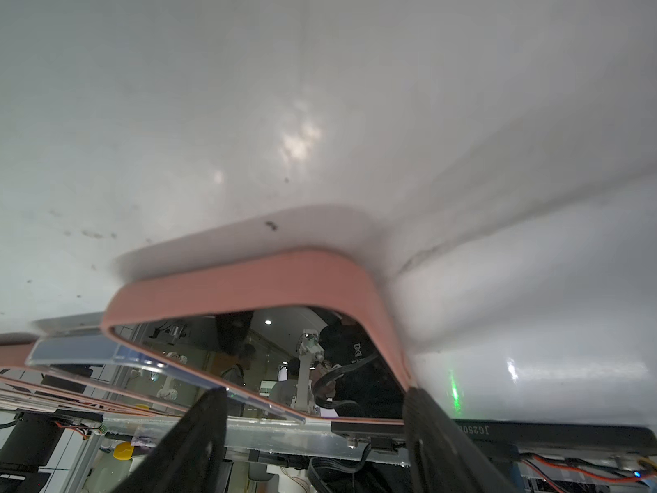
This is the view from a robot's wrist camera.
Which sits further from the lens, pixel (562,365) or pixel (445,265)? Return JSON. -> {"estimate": "pixel (562,365)"}
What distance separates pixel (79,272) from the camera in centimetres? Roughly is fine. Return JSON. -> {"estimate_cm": 7}
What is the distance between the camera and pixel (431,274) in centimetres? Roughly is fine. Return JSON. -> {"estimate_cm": 6}
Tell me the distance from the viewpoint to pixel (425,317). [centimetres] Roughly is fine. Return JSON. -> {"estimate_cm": 8}
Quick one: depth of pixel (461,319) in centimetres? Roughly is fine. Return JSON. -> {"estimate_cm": 8}
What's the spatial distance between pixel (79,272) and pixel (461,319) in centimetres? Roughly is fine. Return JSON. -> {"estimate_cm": 11}
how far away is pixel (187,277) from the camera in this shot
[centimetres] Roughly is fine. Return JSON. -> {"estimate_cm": 6}
